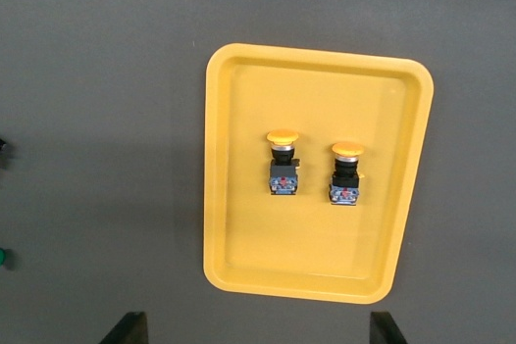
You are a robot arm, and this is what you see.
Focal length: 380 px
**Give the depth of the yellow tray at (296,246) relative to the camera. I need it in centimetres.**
54.6 centimetres

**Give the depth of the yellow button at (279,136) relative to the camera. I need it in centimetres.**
46.1 centimetres

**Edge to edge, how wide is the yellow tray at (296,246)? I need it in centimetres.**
26.3 centimetres

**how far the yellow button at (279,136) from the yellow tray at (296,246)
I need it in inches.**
6.7 inches

